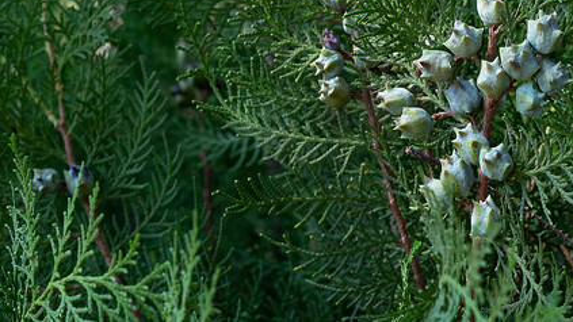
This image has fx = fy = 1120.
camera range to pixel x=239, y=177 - 0.778 meters.
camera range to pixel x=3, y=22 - 0.640 meters.
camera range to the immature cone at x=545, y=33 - 0.444 meters.
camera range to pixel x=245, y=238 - 0.783 meters.
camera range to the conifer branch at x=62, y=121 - 0.623 meters.
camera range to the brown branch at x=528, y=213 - 0.486 meters.
